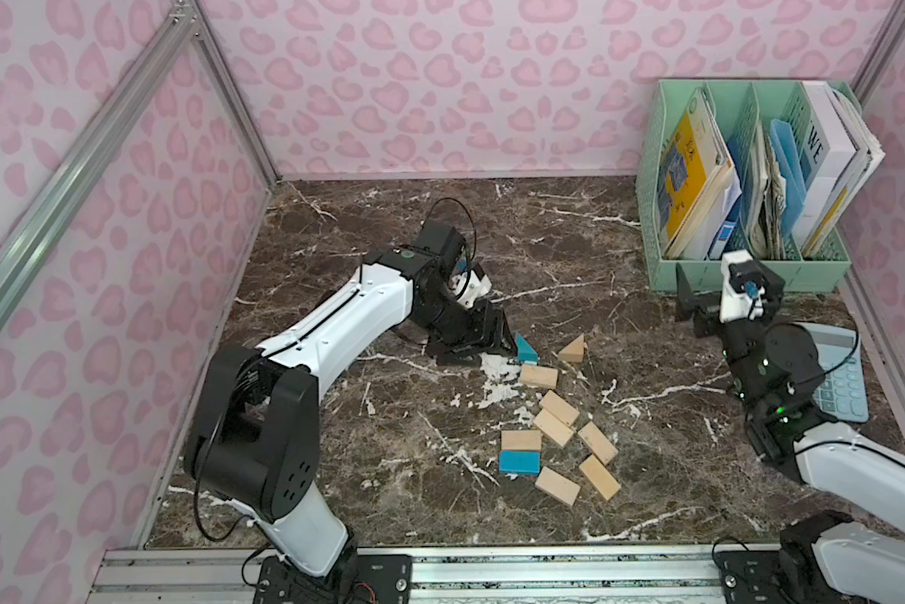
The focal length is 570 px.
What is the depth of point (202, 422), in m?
0.473
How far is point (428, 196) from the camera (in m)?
1.208
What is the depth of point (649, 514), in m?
0.809
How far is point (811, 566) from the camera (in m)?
0.651
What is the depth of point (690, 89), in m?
1.020
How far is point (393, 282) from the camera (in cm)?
61.8
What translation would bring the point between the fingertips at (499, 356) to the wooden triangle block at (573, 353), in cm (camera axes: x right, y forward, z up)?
12.1, 10.6, -2.0
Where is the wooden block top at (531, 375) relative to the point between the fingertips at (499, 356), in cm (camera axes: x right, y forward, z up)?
5.0, 8.6, -5.1
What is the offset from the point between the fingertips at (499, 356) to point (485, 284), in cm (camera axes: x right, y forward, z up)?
-2.1, 1.0, 10.7
